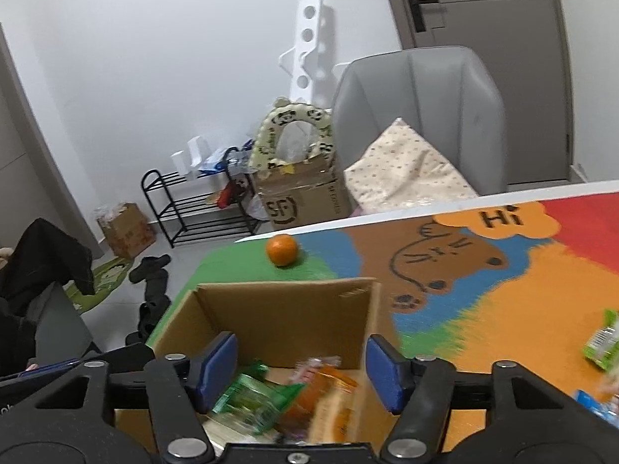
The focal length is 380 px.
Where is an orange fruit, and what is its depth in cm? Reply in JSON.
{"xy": [283, 249], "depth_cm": 48.0}
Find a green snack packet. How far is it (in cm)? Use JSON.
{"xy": [255, 399], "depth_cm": 25.0}
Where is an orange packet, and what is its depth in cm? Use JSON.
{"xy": [328, 397], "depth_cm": 23.7}
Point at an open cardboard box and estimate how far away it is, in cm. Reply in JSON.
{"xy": [288, 317], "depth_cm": 29.4}
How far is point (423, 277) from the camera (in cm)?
39.3
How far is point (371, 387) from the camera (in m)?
0.19
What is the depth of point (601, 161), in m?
1.28
